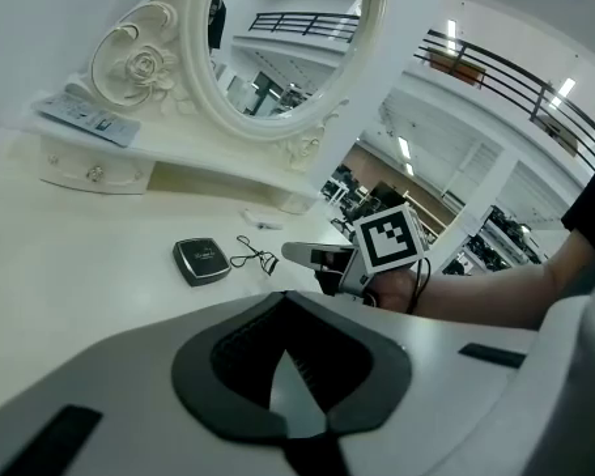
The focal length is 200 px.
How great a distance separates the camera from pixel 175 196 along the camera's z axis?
331 mm

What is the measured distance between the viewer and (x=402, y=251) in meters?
0.211

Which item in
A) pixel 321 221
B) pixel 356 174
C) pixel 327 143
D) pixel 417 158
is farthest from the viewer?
pixel 356 174

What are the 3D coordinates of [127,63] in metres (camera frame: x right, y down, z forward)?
(-0.259, -0.255, 0.161)

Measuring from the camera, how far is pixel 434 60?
1.926 metres

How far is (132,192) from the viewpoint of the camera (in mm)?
251

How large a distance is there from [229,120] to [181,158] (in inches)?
6.82

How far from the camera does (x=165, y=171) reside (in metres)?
0.357

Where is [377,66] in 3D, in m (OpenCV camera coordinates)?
(0.302, -0.589, 0.516)

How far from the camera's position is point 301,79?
3423mm

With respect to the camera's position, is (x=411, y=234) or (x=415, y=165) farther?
(x=415, y=165)

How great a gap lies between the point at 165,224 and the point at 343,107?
638 millimetres

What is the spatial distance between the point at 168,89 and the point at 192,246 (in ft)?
0.956

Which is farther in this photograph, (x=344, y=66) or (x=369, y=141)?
(x=369, y=141)

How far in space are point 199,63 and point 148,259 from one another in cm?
33.9

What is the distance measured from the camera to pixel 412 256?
0.205 metres

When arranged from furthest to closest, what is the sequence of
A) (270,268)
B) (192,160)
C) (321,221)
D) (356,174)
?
(356,174), (321,221), (270,268), (192,160)

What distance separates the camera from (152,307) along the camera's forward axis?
0.179 meters

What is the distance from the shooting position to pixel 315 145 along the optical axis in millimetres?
634

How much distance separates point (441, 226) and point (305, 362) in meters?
5.376

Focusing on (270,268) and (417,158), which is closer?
(270,268)

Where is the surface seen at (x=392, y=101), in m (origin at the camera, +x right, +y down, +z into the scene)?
(1.675, -2.212, 2.680)

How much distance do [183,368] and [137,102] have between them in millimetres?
402
